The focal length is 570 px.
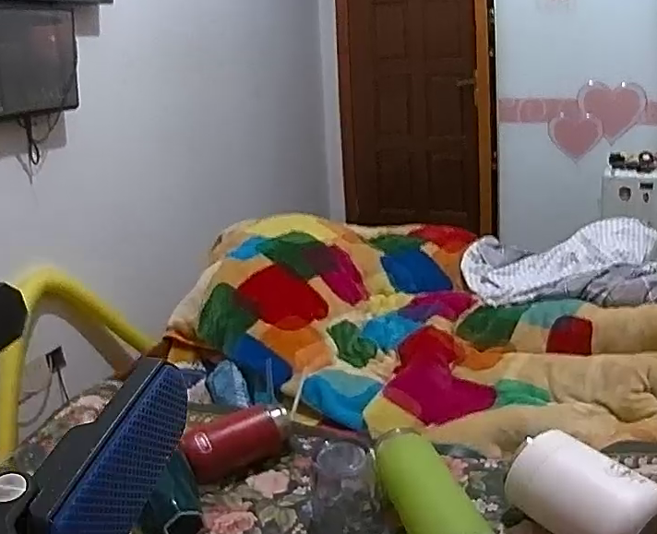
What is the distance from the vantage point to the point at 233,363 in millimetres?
972

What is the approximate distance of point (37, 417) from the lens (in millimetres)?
1465

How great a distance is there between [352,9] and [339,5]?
0.264 feet

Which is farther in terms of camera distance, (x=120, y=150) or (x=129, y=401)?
(x=120, y=150)

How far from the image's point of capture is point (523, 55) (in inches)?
81.30

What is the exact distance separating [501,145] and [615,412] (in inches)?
66.04

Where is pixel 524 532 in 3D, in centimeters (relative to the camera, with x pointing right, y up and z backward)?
(16.6, -24.6, -45.6)

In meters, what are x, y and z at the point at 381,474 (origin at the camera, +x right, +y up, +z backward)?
(0.045, -0.197, -0.515)

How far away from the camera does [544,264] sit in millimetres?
1202

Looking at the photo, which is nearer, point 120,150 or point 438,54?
point 120,150

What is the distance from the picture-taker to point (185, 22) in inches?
76.92

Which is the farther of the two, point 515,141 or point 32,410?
point 515,141

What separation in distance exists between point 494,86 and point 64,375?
1900mm

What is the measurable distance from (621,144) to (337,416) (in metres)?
1.77

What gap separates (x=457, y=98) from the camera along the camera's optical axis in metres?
2.76

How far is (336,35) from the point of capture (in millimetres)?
2934

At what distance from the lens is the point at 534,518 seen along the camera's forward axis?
44.3cm
